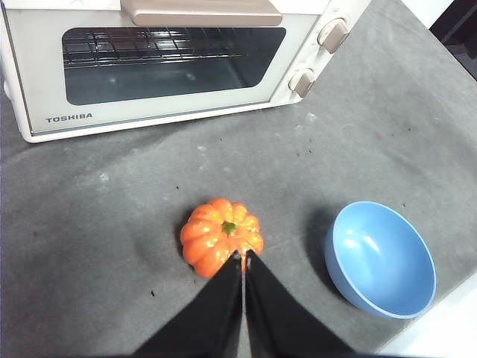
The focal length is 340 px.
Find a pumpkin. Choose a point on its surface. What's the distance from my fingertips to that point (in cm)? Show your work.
Where the fingertips would meet: at (246, 260), depth ≈ 12.3 cm
Pumpkin: at (217, 235), depth ≈ 33.3 cm
Ahead = object depth - fingertip depth = 33.3 - 12.3 = 21.0 cm
Right of the fingertips ≈ -2.8 cm
Down from the fingertips ≈ 2.5 cm
Straight-line distance = sqrt(ahead^2 + right^2 + down^2) = sqrt(21.0^2 + (-2.8)^2 + 2.5^2) = 21.3 cm
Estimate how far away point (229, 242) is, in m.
0.335
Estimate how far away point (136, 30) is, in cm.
28.6
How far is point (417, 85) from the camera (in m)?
0.731
